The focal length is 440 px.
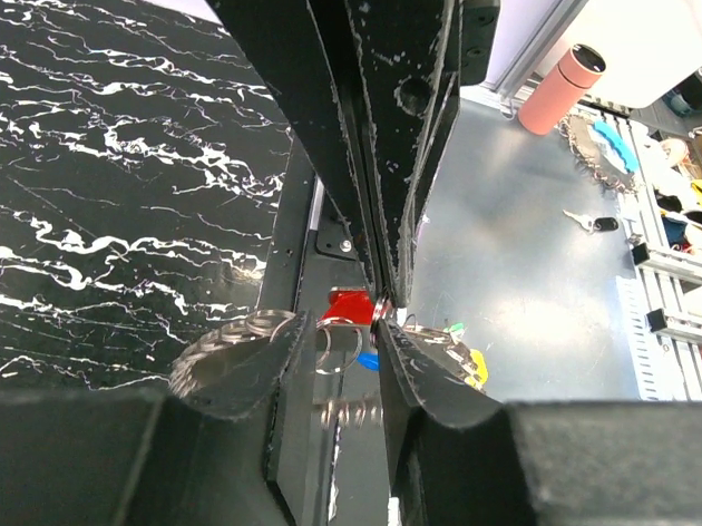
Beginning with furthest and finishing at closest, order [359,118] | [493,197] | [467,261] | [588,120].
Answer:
1. [588,120]
2. [493,197]
3. [467,261]
4. [359,118]

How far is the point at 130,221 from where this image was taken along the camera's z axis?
476 mm

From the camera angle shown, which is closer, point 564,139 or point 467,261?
point 467,261

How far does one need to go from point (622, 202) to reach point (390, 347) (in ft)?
2.528

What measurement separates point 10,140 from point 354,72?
1.758 ft

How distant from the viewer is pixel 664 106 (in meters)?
2.578

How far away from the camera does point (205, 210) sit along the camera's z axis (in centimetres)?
50.7

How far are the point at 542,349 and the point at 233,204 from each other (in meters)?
0.425

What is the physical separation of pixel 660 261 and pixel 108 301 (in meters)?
0.749

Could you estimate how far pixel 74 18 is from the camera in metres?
0.578

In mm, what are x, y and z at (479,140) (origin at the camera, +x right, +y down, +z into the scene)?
(205, -195, 690)

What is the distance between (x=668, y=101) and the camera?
2.658m

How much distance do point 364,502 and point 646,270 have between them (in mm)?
559

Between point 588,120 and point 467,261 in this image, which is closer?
point 467,261

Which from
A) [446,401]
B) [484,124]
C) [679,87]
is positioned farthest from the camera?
[679,87]

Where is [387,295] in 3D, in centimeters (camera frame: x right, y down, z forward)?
(1.2, 1.1, 14.9)

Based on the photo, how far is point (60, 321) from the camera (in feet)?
1.355

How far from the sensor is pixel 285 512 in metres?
0.090

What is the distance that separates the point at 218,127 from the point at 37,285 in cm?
27.9

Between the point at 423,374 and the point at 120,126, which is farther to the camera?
the point at 120,126

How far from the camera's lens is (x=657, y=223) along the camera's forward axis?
723 millimetres

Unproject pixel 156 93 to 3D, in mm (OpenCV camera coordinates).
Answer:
(-251, -220, 561)

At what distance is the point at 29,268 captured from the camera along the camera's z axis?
0.426 meters
